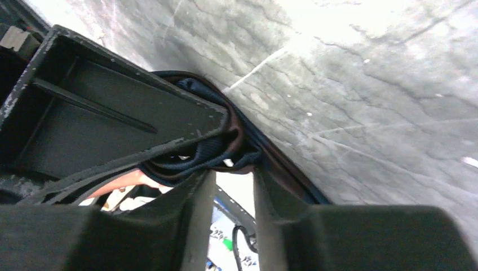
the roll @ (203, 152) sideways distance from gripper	1.5 cm left
